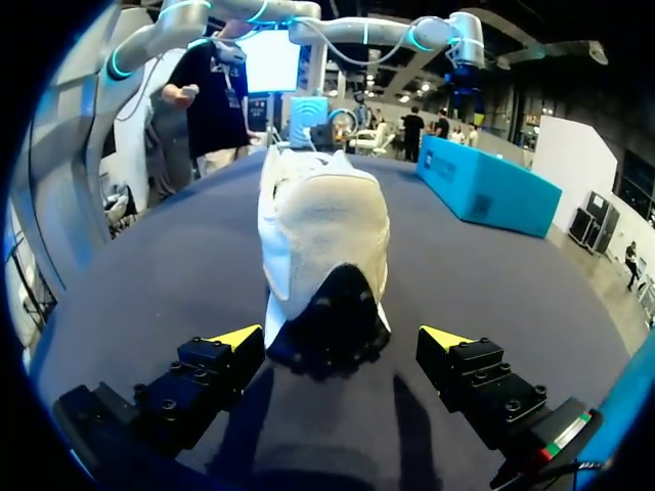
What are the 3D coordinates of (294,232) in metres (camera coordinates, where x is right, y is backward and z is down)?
(-0.021, -0.092, -0.008)

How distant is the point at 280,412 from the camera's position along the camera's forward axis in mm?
103

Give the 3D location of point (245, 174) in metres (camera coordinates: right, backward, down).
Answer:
(-0.262, -0.517, -0.209)

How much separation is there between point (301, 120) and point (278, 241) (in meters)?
3.382

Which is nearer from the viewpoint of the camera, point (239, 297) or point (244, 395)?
point (244, 395)

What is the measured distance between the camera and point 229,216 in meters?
0.306

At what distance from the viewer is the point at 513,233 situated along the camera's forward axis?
360 mm

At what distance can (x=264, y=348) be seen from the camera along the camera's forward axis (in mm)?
127

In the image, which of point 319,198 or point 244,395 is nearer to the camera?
point 319,198

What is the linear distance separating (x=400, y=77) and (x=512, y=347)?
7301 millimetres

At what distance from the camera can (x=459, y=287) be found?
8.41 inches

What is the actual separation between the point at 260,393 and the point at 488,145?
717.9cm

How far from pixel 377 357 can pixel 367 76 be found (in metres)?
7.094

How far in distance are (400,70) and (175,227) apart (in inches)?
286.40

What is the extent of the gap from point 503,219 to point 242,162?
2.582ft

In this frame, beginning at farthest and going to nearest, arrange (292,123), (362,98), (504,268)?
(362,98) > (292,123) > (504,268)

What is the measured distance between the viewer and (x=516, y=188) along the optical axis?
1.039ft

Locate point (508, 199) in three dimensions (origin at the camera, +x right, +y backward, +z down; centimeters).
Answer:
(33.8, -33.3, -10.5)

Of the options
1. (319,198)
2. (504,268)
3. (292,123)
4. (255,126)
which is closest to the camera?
(319,198)

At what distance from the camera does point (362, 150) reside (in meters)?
3.047

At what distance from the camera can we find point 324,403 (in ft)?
0.367

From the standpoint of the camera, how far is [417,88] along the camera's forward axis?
194.69 inches

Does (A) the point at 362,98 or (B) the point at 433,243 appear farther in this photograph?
(A) the point at 362,98
